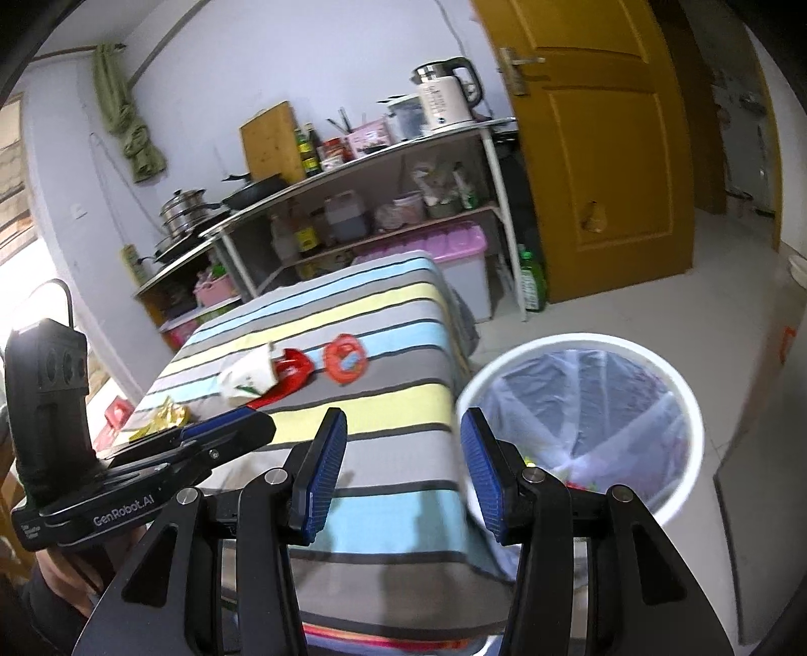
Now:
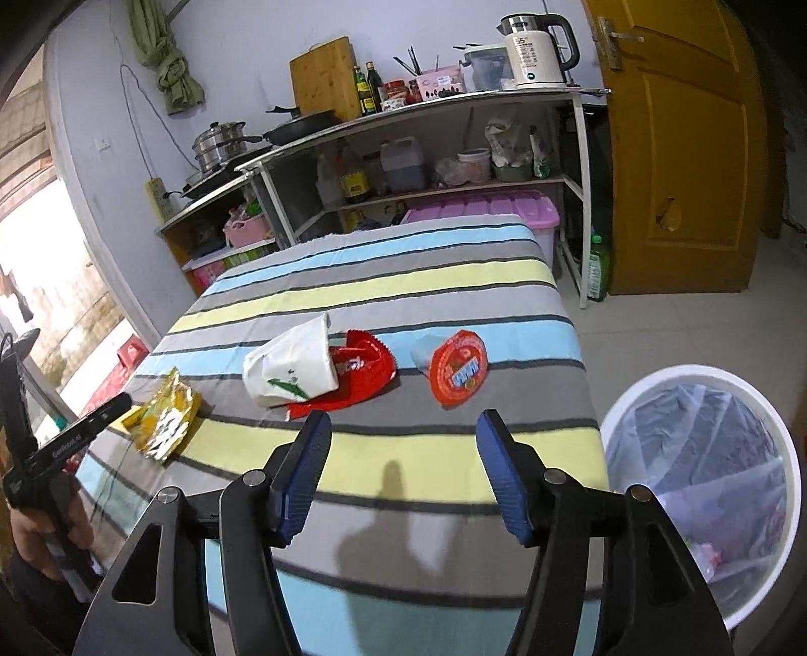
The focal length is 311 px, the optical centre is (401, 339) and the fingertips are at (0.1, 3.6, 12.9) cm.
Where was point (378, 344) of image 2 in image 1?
[303, 356]
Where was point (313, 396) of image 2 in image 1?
[263, 392]
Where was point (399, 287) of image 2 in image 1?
[323, 319]
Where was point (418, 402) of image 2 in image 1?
[326, 386]
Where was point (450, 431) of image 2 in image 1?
[342, 398]
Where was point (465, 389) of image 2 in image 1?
[352, 372]
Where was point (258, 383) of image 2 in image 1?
[228, 390]
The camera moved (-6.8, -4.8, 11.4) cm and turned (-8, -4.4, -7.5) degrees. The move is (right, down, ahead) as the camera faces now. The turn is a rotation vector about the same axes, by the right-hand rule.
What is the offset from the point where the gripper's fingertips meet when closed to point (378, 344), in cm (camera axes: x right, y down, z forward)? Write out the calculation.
Same point in image 1: (303, 356)
Lens distortion: too large to triangulate
Estimated depth: about 24.7 cm
Right of the camera = (x - centre x) * depth / focal length = (378 - 401) * 24.7 / 311 = -1.8 cm
Down from the camera = (y - centre y) * depth / focal length = (344 - 339) * 24.7 / 311 = 0.4 cm
Offset = (right, down, depth) - fingertips = (-1.8, 0.4, 24.7) - (0.1, 3.6, 12.9) = (-1.9, -3.2, 11.8) cm
Between the fingers? no
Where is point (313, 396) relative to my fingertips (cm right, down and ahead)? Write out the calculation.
Same point in image 1: (263, 392)
Lens distortion: small
With the camera's turn undone = (263, 392) rotated by (8, 4.4, 7.5) degrees = (289, 331)
Disparity in y = 331 - 396 = -65 px
Pixels from centre = 331 - 339 = -8 px
Depth = (focal length * move down - pixels from centre * move ahead) / disparity = (311 * (-4.8) - (-8) * 11.4) / (-65) = (-1492.8 - (-91.2)) / (-65) = -1401.6 / (-65) = 21.6 cm
Right of the camera: about -6.3 cm
Down from the camera: about 4.1 cm
Offset = (right, down, depth) - fingertips = (-6.3, 4.1, 21.6) - (0.1, 3.6, 12.9) = (-6.4, 0.5, 8.7) cm
Between the fingers? no
